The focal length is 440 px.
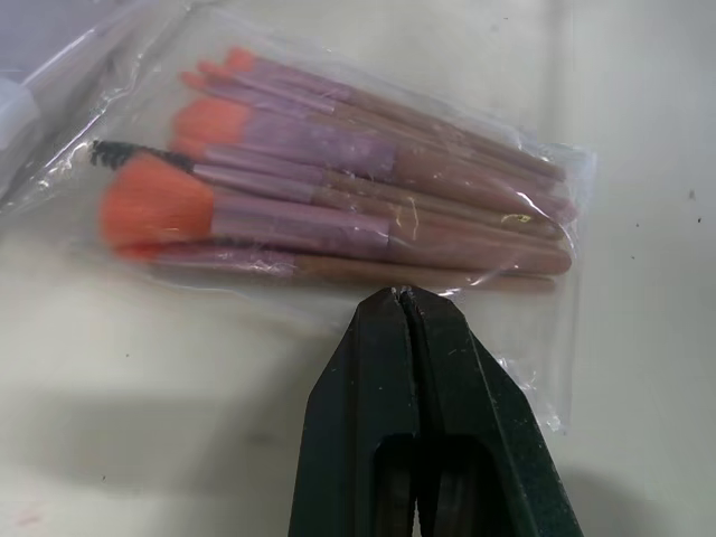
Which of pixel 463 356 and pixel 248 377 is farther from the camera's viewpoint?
pixel 248 377

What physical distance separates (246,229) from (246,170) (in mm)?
15

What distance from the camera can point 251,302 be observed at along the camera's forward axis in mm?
95

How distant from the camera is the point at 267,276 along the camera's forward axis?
96 millimetres

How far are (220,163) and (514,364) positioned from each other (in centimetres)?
7.9

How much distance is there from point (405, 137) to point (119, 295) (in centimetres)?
7.7

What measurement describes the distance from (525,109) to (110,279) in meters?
0.12

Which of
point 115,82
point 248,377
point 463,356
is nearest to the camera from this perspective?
point 463,356

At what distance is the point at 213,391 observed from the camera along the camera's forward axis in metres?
0.09

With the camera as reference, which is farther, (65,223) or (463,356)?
(65,223)

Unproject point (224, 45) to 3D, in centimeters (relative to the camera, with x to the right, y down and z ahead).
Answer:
(-3.7, -6.1, 12.2)

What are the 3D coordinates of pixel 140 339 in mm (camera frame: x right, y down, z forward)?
(-44, 15, 89)

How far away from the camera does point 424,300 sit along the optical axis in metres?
0.09

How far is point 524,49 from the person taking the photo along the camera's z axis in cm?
14.6

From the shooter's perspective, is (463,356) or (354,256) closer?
(463,356)

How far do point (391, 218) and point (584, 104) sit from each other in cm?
8.3

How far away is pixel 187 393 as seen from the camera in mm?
86

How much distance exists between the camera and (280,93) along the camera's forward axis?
0.11 metres

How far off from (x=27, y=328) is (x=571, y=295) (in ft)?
0.39

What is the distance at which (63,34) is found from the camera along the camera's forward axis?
0.10 metres

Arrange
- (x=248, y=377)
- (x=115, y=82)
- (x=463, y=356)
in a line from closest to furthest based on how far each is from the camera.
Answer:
(x=463, y=356)
(x=248, y=377)
(x=115, y=82)

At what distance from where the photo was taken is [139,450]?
8.1cm

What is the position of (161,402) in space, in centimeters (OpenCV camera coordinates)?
(-3.8, 2.7, 8.5)
